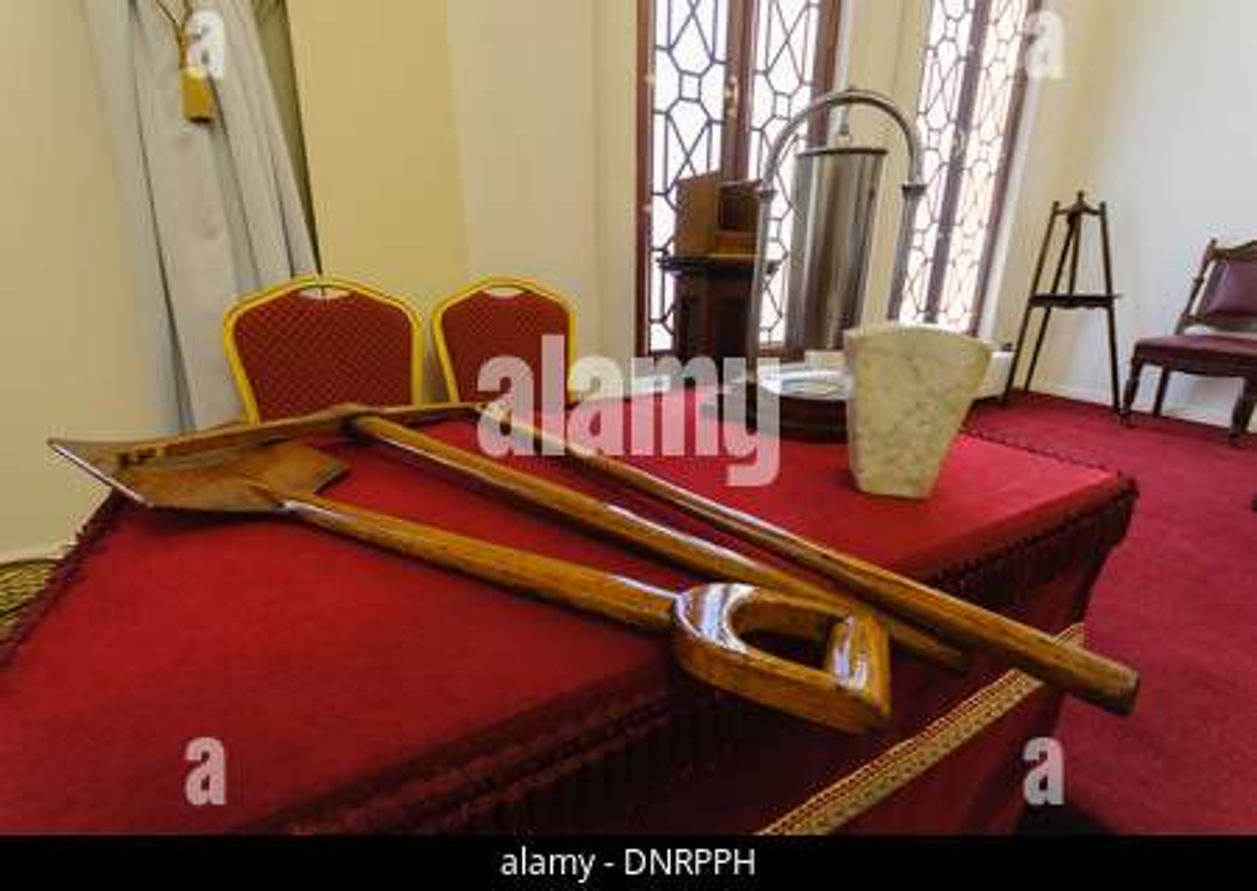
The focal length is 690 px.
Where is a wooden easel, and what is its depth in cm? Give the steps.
Position in the image: (1068, 289)
Endpoints: (1026, 392), (1085, 194)
Size in pixels = sqrt((1085 - 1026)**2 + (392 - 194)**2) = 207 px
Real size ~ 140.0 cm
Depth = focal length * real size / size in pixels = 690 * 140.0 / 207 = 466.7 cm
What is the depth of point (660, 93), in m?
2.894
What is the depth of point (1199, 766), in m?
1.452
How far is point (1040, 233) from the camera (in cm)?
478.5
